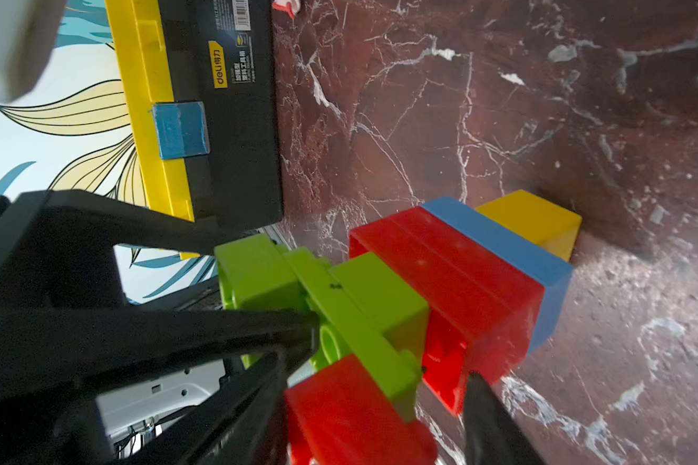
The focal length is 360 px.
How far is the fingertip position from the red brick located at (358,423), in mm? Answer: About 18 millimeters.
